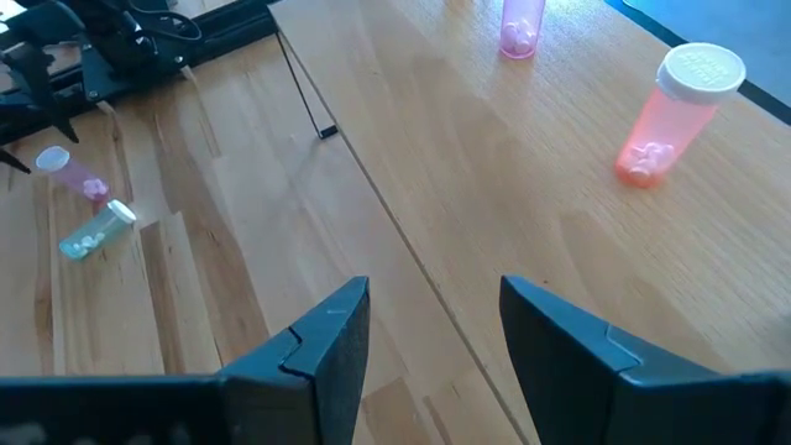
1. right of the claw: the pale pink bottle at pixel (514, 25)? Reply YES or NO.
YES
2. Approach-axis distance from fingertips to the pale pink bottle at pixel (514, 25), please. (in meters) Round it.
0.16 m
